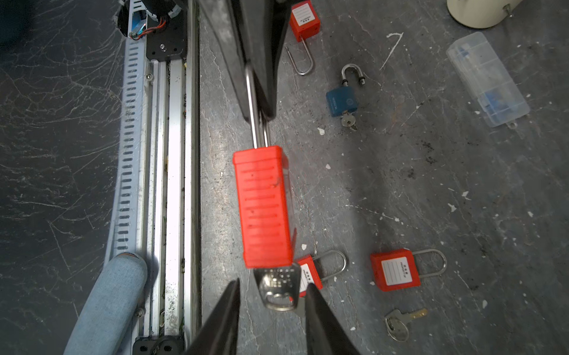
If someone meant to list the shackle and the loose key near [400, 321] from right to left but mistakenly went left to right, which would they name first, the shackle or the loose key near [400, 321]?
the shackle
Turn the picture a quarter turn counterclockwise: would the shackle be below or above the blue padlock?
below
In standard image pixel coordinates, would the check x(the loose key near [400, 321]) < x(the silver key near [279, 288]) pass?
no
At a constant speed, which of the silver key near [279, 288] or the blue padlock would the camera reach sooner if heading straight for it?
the silver key
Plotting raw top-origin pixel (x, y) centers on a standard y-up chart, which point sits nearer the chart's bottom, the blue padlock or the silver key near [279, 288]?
the blue padlock
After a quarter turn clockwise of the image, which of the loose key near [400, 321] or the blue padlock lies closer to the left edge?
the loose key
